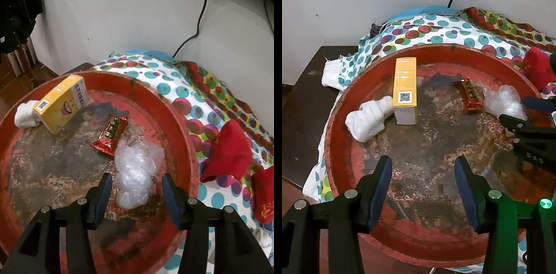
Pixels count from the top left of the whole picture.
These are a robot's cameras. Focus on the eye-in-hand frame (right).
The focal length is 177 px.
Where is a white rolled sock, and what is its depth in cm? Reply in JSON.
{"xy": [368, 120], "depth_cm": 21.5}
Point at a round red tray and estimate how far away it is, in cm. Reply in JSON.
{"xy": [339, 144], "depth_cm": 21.9}
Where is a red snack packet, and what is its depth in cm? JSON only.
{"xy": [469, 95], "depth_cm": 25.7}
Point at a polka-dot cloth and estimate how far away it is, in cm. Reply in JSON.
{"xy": [454, 28], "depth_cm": 33.7}
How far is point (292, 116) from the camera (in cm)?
43.1
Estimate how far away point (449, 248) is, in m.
0.166
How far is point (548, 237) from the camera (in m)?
0.043
